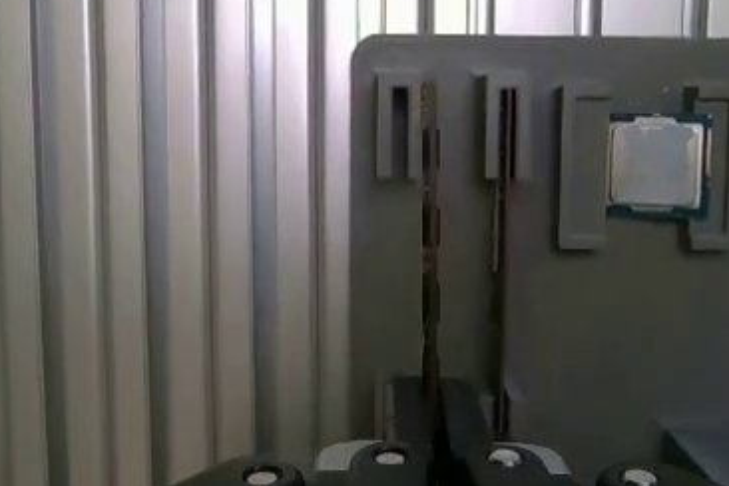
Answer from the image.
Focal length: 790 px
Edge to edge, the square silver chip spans 31 millimetres.
